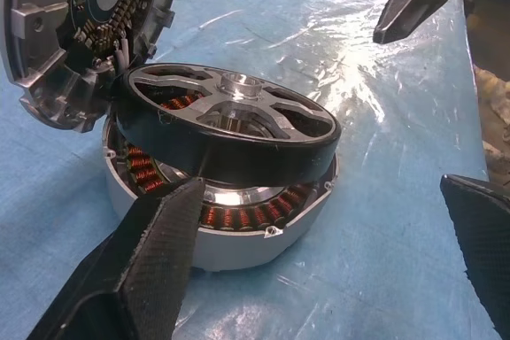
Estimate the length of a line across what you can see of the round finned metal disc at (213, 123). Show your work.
Physical size ≈ 7.4 cm
Endpoints: (117, 100), (333, 152)
Size in the image = √((333 - 117)² + (152 - 100)²) = 222 px
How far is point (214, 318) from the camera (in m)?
0.115
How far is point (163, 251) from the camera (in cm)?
7.2
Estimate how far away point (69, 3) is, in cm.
8.9
